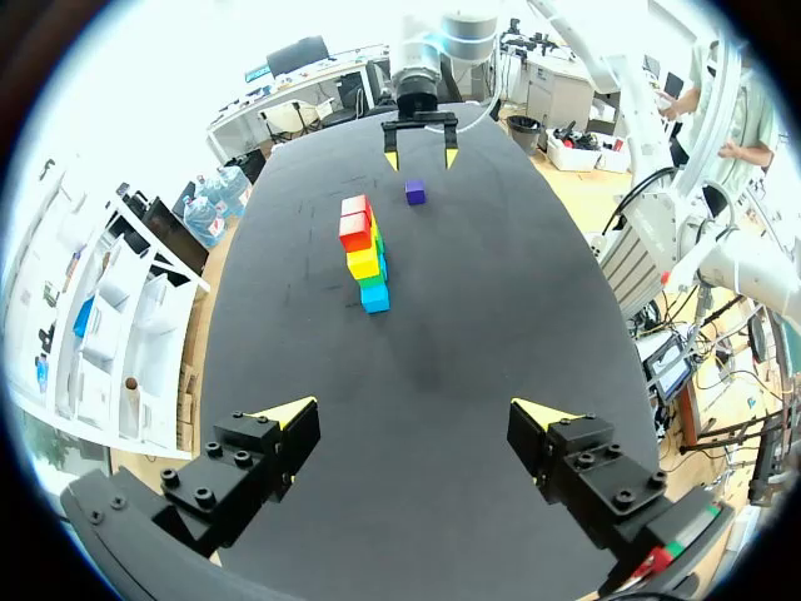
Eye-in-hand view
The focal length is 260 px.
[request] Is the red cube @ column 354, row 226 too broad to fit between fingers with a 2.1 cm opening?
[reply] Yes.
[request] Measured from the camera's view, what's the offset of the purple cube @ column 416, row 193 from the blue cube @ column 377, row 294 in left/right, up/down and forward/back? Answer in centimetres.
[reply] right: 5.0; up: 17.7; forward: 8.9
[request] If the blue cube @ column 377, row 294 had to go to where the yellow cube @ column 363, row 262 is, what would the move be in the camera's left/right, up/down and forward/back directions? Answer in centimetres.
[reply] left: 0.9; up: 3.4; back: 4.7
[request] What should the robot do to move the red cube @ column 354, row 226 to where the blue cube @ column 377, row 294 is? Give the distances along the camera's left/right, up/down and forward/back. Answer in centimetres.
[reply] right: 1.8; down: 7.2; forward: 6.0
